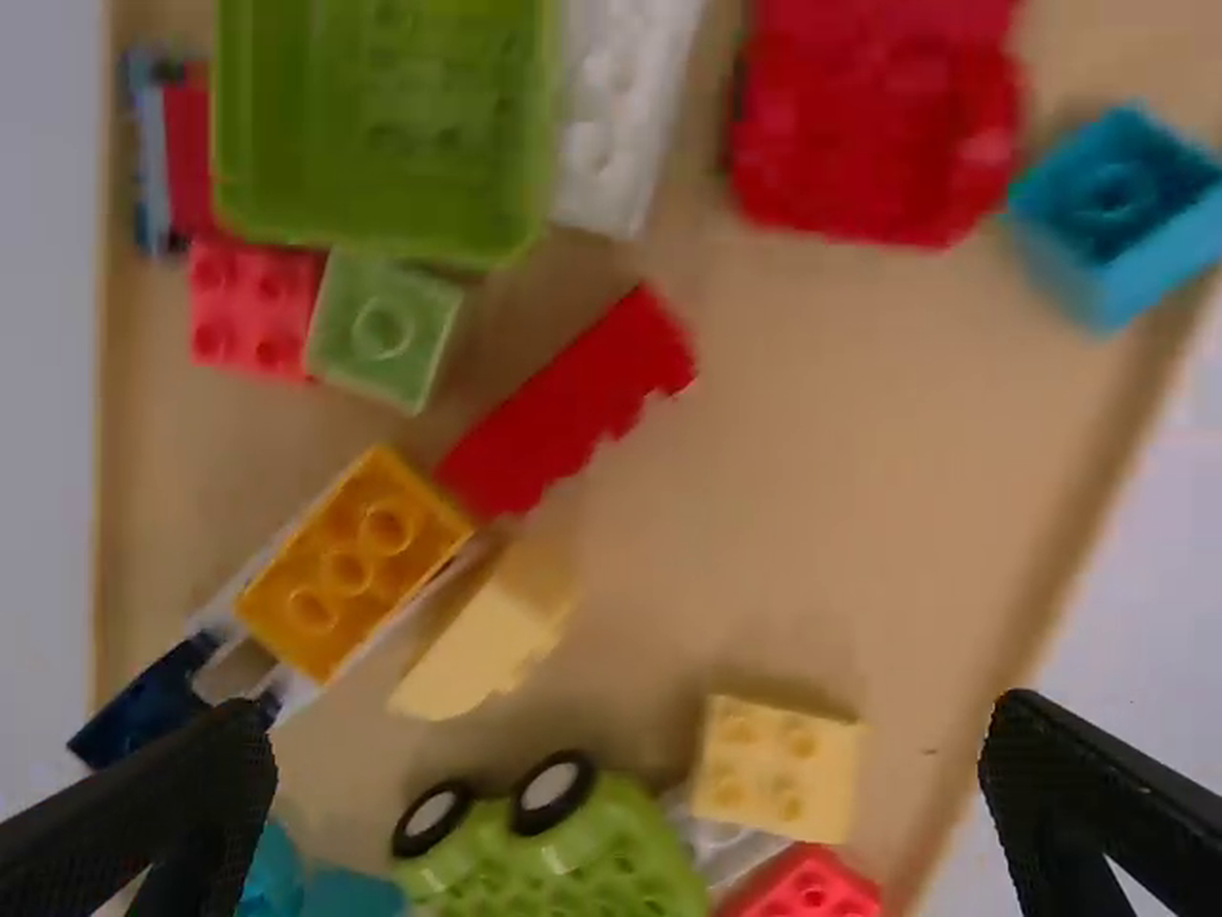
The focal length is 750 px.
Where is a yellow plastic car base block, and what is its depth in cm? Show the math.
Pixel: (384, 530)
Edge pixels: (301, 523), (395, 610)
Size in the image = sqrt((395 - 301)**2 + (610 - 523)**2) = 128 px
Physical size ~ 3.2 cm
Distance = focal length * physical size / size in the image = 750 * 3.2 / 128 = 18.8 cm
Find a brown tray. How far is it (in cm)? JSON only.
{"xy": [854, 524], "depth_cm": 20.7}
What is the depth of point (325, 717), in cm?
24.5
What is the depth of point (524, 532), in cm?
21.7
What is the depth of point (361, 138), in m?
0.17
